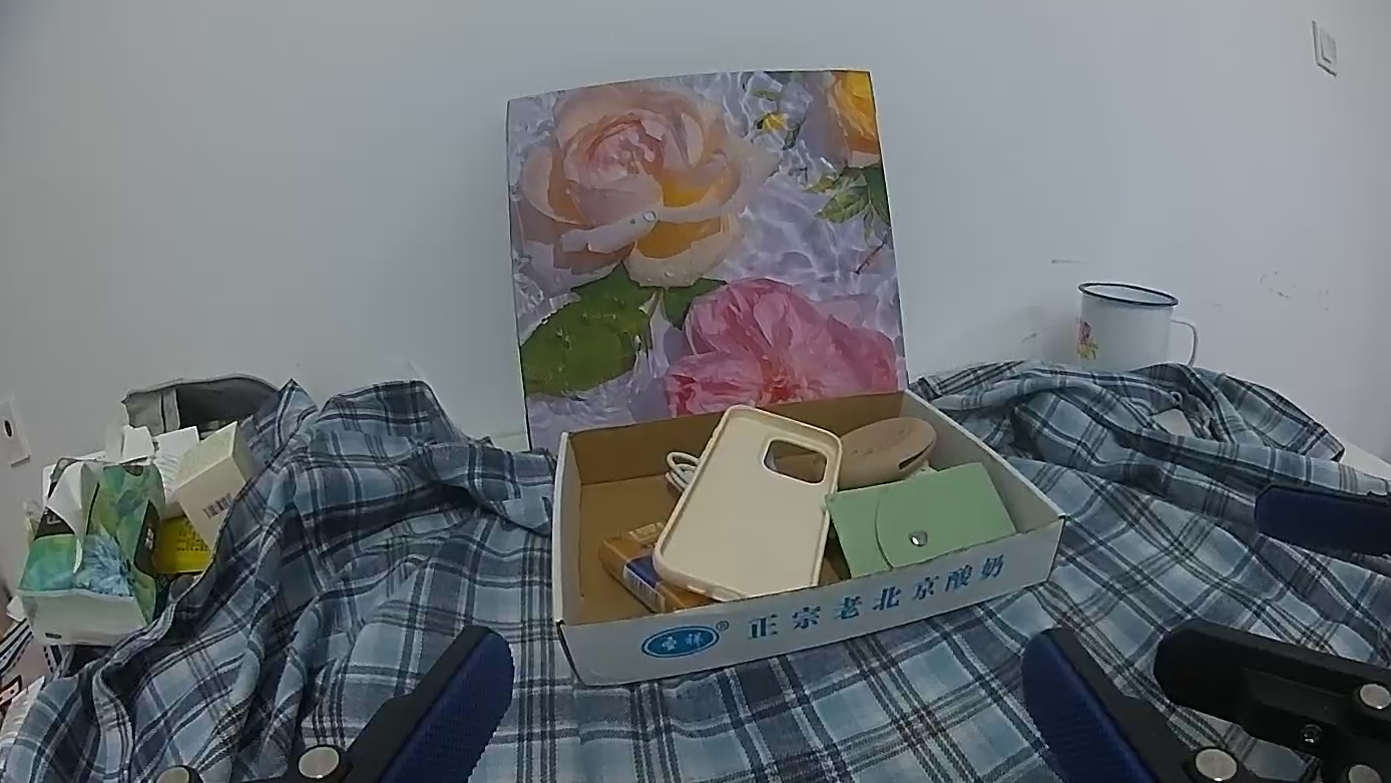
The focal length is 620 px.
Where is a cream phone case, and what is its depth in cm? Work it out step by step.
Location: (749, 508)
Endpoints: (681, 494), (831, 523)
Apparent size = sqrt((831 - 681)^2 + (523 - 494)^2) = 153 px
Actual size ≈ 7.6 cm
Distance from the camera = focal length * actual size / apparent size = 620 * 7.6 / 153 = 30.8 cm
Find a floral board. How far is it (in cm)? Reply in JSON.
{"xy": [704, 258], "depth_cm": 44.2}
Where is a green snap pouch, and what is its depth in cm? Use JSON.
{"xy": [919, 518], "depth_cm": 30.4}
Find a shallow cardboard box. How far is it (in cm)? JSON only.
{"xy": [819, 629], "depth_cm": 25.6}
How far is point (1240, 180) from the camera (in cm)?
61.2
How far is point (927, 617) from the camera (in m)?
0.274
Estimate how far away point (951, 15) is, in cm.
47.5
